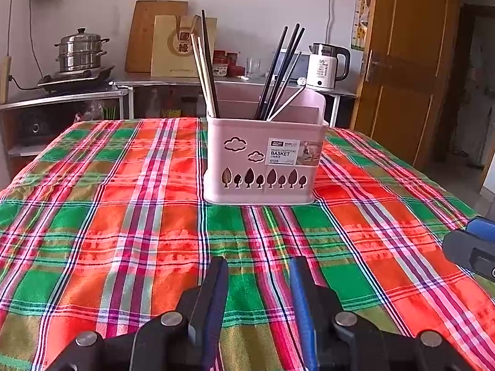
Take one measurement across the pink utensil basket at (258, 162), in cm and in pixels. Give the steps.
Actual size ~ 13.9 cm
Edge pixels: (207, 142), (321, 149)
Size in the image = sqrt((321 - 207)**2 + (149 - 142)**2) = 114 px
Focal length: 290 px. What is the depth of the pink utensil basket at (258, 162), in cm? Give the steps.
Depth = focal length * actual size / size in the image = 290 * 13.9 / 114 = 35.4 cm
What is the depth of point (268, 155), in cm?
33.9
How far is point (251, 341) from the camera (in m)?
0.192
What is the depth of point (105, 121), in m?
0.602
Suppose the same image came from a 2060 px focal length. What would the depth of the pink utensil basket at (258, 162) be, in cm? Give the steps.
Depth = focal length * actual size / size in the image = 2060 * 13.9 / 114 = 251.2 cm
